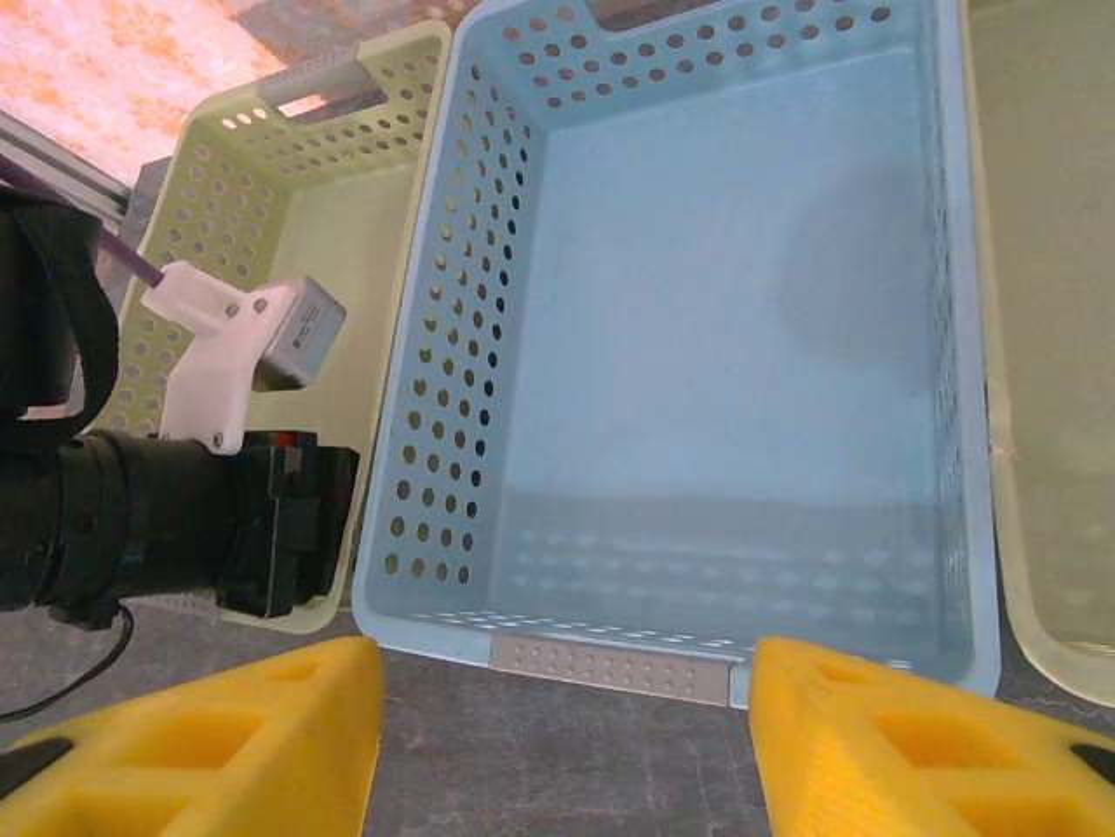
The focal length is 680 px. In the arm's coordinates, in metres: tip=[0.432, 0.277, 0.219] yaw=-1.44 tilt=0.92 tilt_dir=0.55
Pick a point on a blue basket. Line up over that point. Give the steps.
Blue basket: at (683, 431)
Going straight down, the gripper lands at: (807, 667)
Offset right in the picture ≈ -0.040 m
Offset up in the picture ≈ 0.099 m
Picture right, in the arm's axes = (cos(yaw), sin(yaw)) = (cos(-1.44), sin(-1.44)) = (0.130, -0.991)
Picture up, in the arm's axes = (-sin(yaw), cos(yaw)) = (0.991, 0.130)
Move = offset right × picture right + offset up × picture up = -0.040 × (0.130, -0.991) + 0.099 × (0.991, 0.130) = (0.093, 0.053) m
New position = tip + move = (0.432, 0.277) + (0.093, 0.053) = (0.525, 0.330) m
Distance to move = √(0.093² + 0.053²) = 0.107 m
Lined up already (within 0.02 m)? 0.107 ≥ 0.02, so no
